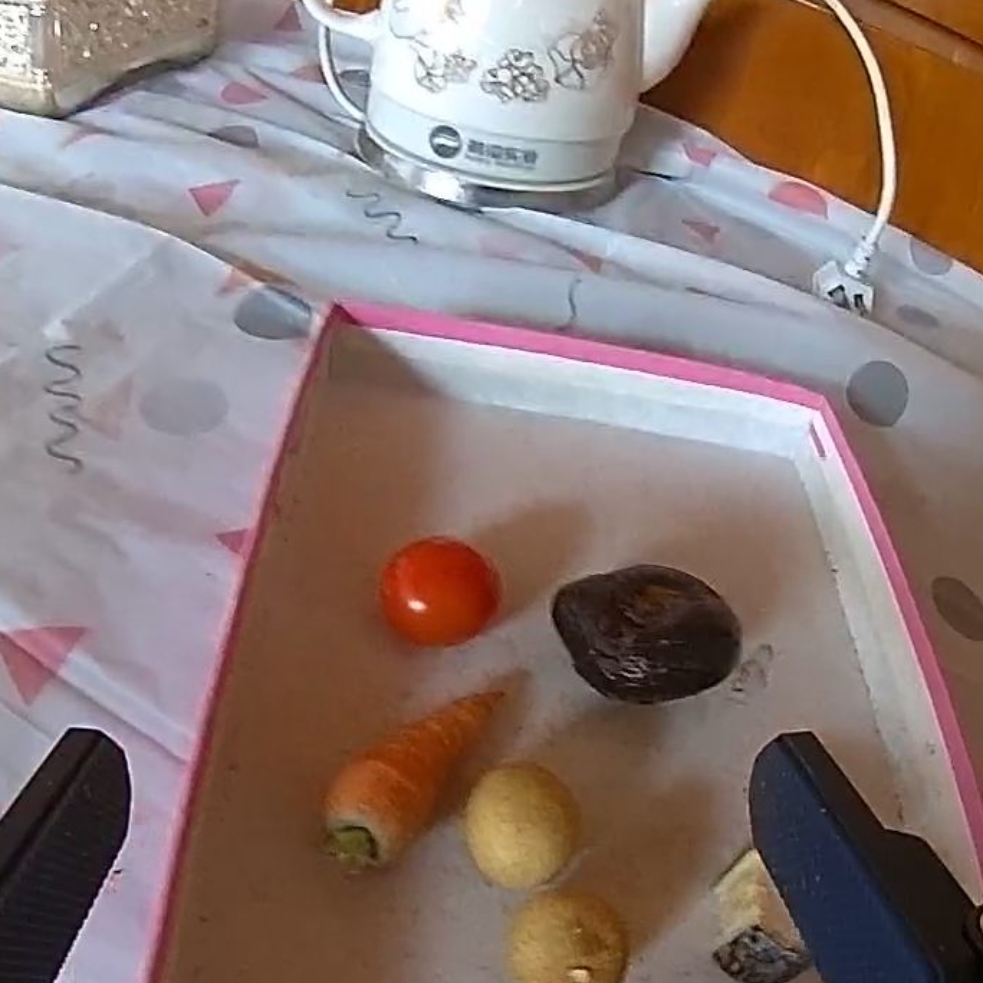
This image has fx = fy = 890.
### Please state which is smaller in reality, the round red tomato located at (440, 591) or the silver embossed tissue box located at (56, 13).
The round red tomato

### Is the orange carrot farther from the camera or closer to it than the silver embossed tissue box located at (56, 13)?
Closer

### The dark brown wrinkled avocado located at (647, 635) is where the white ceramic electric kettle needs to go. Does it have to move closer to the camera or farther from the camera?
Closer

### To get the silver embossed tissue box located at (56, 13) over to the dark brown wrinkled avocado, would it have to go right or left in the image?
Right

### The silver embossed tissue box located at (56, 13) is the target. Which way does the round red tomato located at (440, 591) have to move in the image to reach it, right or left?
Left

